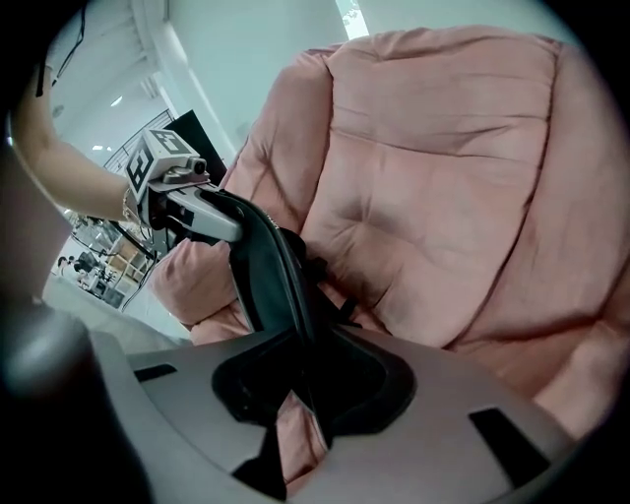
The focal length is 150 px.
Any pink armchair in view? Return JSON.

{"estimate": true}

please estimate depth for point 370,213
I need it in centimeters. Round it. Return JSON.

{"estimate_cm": 25}

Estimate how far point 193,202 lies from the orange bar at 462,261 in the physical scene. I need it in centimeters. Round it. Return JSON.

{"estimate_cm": null}

